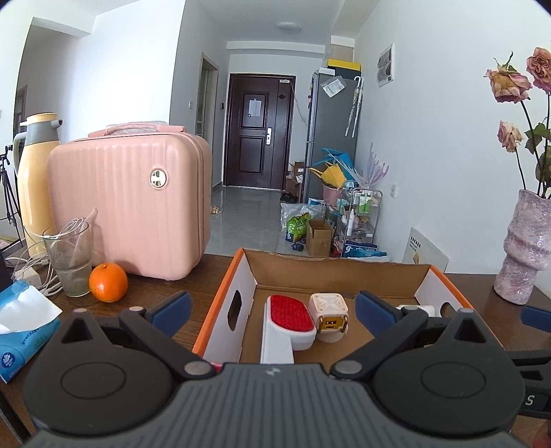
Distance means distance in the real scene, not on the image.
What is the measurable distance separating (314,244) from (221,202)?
1.957m

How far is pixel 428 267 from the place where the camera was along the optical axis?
0.380 meters

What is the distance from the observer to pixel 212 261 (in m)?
0.484

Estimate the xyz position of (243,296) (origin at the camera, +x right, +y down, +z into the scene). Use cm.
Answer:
(-4.1, 9.0, 33.9)

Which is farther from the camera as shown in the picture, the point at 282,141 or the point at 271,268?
the point at 282,141

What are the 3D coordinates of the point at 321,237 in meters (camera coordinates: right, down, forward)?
(0.402, 0.068, 2.149)

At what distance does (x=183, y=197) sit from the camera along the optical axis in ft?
1.120

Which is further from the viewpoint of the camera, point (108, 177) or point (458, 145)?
point (458, 145)

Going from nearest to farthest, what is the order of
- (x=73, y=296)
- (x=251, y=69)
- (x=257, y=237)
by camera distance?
(x=73, y=296) → (x=257, y=237) → (x=251, y=69)

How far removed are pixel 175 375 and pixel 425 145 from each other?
5.039 ft

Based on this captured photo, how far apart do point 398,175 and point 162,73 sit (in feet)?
7.794

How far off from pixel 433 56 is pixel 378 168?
3.546 feet

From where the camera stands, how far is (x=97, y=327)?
0.067 meters

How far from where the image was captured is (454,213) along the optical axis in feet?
3.099

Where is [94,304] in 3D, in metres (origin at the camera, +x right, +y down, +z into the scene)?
(-0.275, 0.114, 0.312)

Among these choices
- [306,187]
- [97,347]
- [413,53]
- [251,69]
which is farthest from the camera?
[251,69]

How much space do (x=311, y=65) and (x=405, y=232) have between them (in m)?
3.690

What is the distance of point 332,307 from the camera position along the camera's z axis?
0.286 m

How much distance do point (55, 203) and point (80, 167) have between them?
0.100 m

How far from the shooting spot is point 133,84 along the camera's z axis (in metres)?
2.114

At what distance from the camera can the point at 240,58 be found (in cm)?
379.2

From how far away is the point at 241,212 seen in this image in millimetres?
3323

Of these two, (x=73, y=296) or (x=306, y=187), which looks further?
(x=306, y=187)
